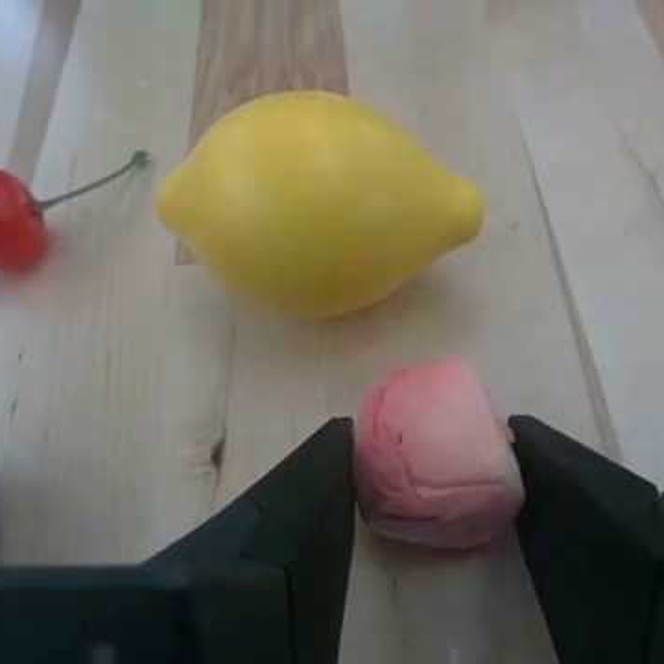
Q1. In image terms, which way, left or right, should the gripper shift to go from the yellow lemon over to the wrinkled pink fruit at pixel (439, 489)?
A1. Right

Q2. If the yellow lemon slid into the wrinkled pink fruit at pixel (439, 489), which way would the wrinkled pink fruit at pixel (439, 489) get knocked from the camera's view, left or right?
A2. Right

